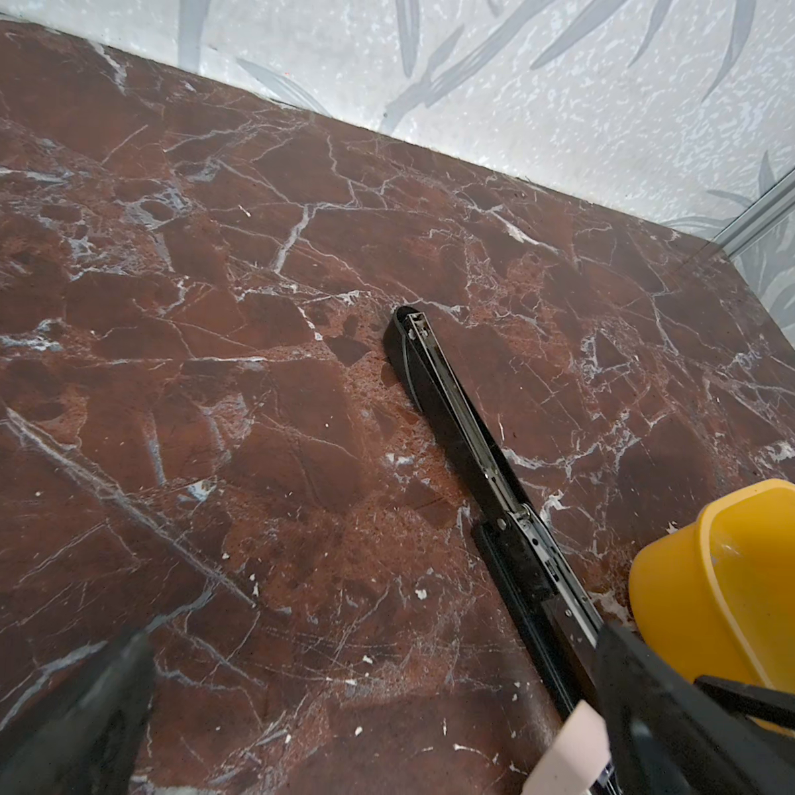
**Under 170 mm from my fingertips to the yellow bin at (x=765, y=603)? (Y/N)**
N

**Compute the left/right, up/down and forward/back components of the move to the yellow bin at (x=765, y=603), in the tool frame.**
right by 289 mm, down by 184 mm and forward by 162 mm

